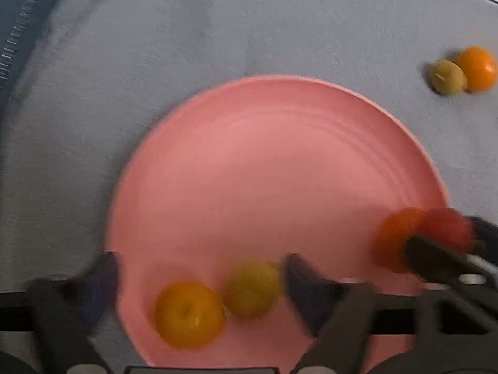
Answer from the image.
### If the small orange fruit at (189,311) tows the cherry tomato at (446,228) behind it, which way is the pair heading in the image, right or left?
(A) right (B) left
(B)

### Looking through the camera, which side of the cherry tomato at (446,228) does the small orange fruit at (189,311) not sit on, right or left?
(A) right (B) left
(A)

